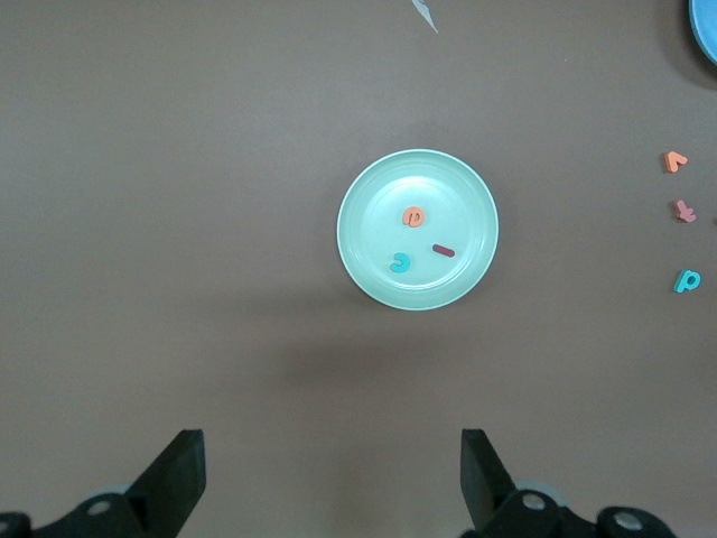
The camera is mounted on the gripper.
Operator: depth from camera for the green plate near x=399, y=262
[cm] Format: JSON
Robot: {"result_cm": 55.4}
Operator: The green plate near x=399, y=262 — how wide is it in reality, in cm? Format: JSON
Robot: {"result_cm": 19.5}
